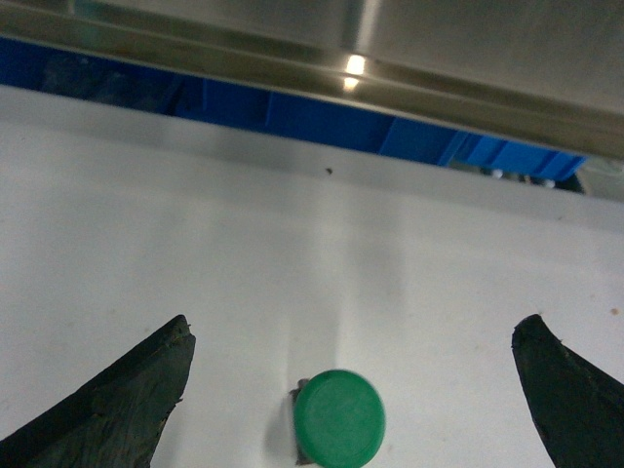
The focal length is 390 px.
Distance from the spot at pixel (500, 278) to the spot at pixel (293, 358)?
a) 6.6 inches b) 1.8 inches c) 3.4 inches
a) 6.6 inches
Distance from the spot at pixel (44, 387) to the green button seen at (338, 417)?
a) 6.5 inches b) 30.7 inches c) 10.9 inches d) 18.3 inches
a) 6.5 inches
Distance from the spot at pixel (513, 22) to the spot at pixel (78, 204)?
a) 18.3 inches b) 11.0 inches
b) 11.0 inches
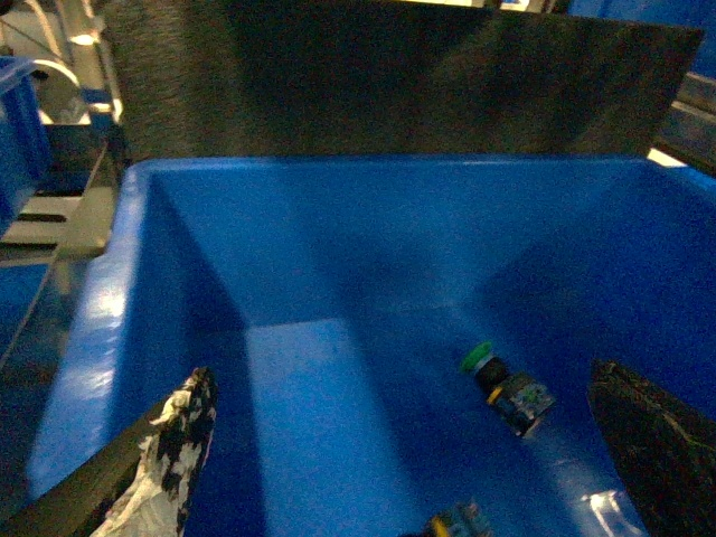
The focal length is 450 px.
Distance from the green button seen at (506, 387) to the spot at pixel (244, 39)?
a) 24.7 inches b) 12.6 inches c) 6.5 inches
b) 12.6 inches
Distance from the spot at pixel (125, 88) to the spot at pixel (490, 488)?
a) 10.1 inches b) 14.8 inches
b) 14.8 inches
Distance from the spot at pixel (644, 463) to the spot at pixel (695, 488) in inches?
0.4 inches
